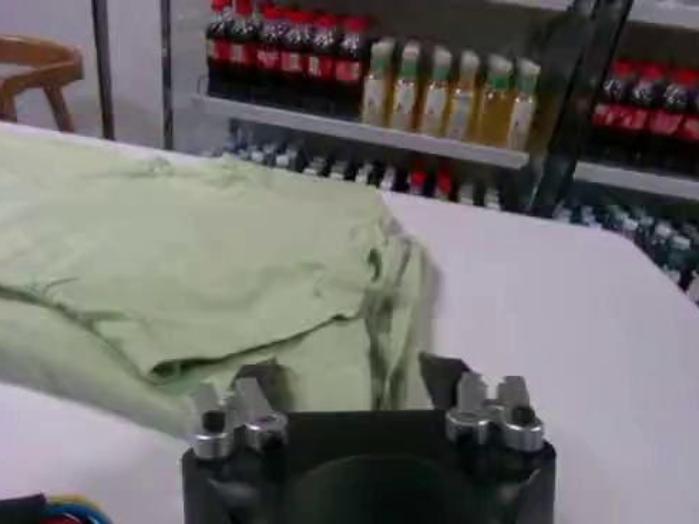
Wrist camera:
Operator: Need to know the nearer one: pixel (x=641, y=34) or pixel (x=560, y=350). Reply in plain English.
Robot: Checking pixel (x=641, y=34) against pixel (x=560, y=350), the one with less depth is pixel (x=560, y=350).
Operator: How much distance separates the camera from pixel (x=154, y=328)? Reply in plain English.
Robot: Judging by eye, pixel (x=154, y=328) is 25.5 centimeters from the camera.
Operator: Distance of pixel (x=350, y=402) from the lens? Reply in plain English.
Robot: The camera is separated from pixel (x=350, y=402) by 22.4 centimeters.
Operator: Pixel (x=40, y=378) nearer to the lens than pixel (x=608, y=259)?
Robot: Yes.
Operator: What's the depth to pixel (x=436, y=168)? Reply in plain English.
Robot: The camera is separated from pixel (x=436, y=168) by 138.8 centimeters.
Operator: Compute the norm of the vector from pixel (x=154, y=328) to pixel (x=40, y=378). Reply in plain English.
Robot: Pixel (x=40, y=378) lies at a distance from pixel (x=154, y=328) of about 5.7 centimeters.
Operator: I'm wondering how far pixel (x=436, y=168) is from pixel (x=560, y=350). Reply in plain English.
Robot: The Euclidean distance from pixel (x=560, y=350) to pixel (x=436, y=168) measures 113.6 centimeters.
